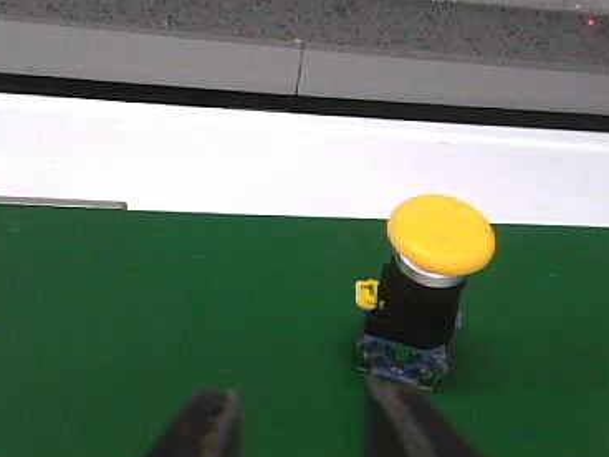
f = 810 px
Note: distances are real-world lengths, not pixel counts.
(1) Quick check: how far is the spot at pixel x=235, y=176 from the spot at pixel x=467, y=57?
Solution: About 6.8 inches apart.
(2) So how far away from us is the spot at pixel x=206, y=76 in this picture?
Solution: 21.7 inches.
(3) Please compute the straight-line distance between the spot at pixel x=402, y=336 and the spot at pixel x=206, y=76.
Solution: 11.7 inches
(4) How far away does the spot at pixel x=467, y=57 sit from the point where this was shot?
Solution: That's 21.3 inches.
(5) The spot at pixel x=33, y=184 or the spot at pixel x=225, y=323, which one's closer?
Solution: The spot at pixel x=225, y=323.
(6) Find out if the spot at pixel x=224, y=221 is farther than 30 inches from the camera
Solution: no
(7) How far would I have to move to get from the spot at pixel x=225, y=323 to the spot at pixel x=224, y=221 in a straight line?
Solution: They're about 2.4 inches apart.
(8) Along the viewing direction, how far away is the spot at pixel x=402, y=336?
Solution: Looks like 12.2 inches.
